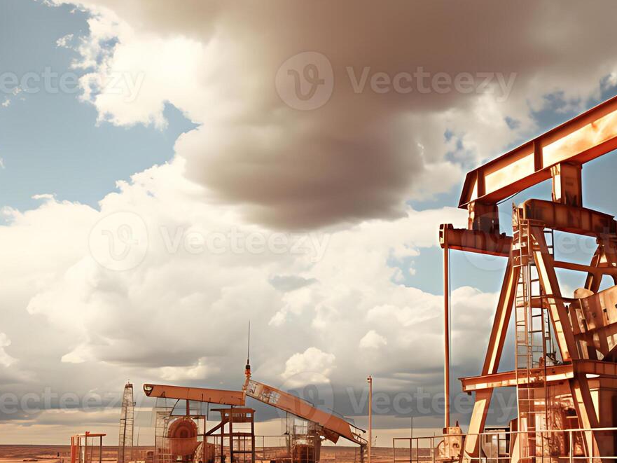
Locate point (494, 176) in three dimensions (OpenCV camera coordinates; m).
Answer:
(5.20, -1.52, 22.01)

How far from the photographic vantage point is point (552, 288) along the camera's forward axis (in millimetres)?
18212

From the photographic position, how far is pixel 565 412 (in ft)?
57.3

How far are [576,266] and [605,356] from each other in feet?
9.25

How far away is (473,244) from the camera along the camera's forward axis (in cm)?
2130

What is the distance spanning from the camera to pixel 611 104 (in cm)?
1817

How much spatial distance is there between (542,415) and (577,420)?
968mm

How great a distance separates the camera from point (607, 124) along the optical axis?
59.9ft

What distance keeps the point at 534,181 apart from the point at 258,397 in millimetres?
28587

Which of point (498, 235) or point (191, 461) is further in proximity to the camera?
point (191, 461)

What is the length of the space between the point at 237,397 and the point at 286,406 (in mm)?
2918

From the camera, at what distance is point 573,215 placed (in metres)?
19.4

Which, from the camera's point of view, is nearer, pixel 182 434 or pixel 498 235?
pixel 498 235

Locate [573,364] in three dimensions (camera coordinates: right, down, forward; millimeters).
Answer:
(5796, 2913, 16969)

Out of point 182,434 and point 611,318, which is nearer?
point 611,318

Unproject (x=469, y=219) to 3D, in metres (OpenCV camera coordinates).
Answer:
(4.51, -0.33, 22.01)

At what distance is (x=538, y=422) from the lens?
58.8ft

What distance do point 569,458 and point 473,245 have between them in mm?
6484

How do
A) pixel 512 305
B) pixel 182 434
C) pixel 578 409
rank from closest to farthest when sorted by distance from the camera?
pixel 578 409
pixel 512 305
pixel 182 434

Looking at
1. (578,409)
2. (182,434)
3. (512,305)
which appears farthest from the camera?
(182,434)

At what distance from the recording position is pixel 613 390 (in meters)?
17.0

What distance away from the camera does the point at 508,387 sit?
1873 centimetres

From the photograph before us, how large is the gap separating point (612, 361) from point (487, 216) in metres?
6.01
